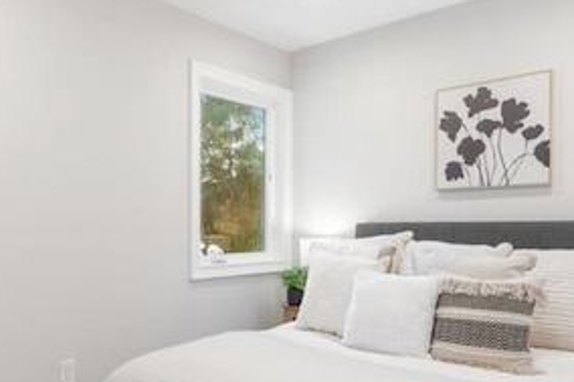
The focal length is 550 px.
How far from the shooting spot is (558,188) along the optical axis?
3.17 m

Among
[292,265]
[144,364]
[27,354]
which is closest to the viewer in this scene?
[144,364]

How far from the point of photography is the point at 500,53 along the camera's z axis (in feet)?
11.1

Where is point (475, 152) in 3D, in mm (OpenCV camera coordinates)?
(1058, -207, 3377)

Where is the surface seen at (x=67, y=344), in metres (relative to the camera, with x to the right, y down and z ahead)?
(-1.12, 0.78, 2.61)

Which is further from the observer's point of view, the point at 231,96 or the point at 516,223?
the point at 231,96

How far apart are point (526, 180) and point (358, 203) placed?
1.03 m

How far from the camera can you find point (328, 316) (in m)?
2.66

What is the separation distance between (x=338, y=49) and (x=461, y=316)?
2.35 m

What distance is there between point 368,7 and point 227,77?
38.1 inches

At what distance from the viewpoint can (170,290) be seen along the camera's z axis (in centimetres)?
318

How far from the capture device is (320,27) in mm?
3805

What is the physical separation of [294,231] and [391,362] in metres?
2.10

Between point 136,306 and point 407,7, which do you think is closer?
point 136,306

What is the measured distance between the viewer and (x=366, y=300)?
240cm

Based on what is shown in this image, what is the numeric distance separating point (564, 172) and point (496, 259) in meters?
0.85

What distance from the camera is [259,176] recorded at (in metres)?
4.14

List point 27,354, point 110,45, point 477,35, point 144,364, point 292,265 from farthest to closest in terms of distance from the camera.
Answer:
1. point 292,265
2. point 477,35
3. point 110,45
4. point 27,354
5. point 144,364

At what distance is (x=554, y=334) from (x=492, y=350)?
19.1 inches

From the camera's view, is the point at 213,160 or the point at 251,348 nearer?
the point at 251,348

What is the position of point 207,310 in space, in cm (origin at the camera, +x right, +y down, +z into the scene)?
(-53, 77, 342)

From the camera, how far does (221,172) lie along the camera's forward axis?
3769mm

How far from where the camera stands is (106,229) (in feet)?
9.31
